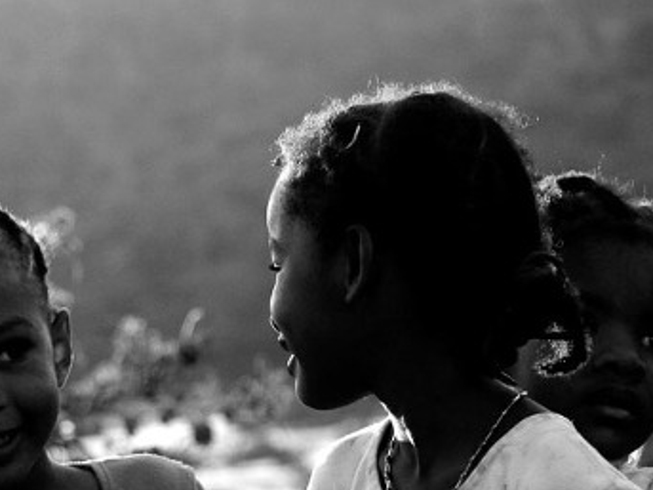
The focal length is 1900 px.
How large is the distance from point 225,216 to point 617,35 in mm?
3324

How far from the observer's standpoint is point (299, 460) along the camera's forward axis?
31.7 ft

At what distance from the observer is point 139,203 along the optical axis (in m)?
14.9

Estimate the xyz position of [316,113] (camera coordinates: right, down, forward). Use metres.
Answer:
(-0.01, -0.18, 2.57)

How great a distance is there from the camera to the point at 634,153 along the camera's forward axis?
13850 millimetres

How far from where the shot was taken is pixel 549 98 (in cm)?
1370

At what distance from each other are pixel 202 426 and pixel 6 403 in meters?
2.37

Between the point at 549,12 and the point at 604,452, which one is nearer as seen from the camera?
the point at 604,452

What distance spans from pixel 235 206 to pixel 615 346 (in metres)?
12.3

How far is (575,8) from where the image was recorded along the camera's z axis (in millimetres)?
14736

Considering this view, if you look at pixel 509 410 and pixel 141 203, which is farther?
pixel 141 203

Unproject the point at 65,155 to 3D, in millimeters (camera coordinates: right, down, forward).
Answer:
(-2085, -717, 15104)

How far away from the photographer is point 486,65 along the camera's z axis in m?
14.6

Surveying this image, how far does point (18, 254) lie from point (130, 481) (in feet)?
1.42

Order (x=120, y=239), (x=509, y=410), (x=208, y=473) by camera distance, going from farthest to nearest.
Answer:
1. (x=120, y=239)
2. (x=208, y=473)
3. (x=509, y=410)

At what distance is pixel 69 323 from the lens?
3.37m

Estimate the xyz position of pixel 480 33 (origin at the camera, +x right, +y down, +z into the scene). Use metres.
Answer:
(1.21, -1.66, 15.00)

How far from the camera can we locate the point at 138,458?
329cm

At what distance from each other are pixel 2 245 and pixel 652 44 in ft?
39.0

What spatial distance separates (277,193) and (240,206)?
12633 mm

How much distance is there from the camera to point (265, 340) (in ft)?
40.9

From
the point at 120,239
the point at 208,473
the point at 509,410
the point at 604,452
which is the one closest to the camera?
the point at 509,410

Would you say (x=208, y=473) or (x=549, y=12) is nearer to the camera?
(x=208, y=473)
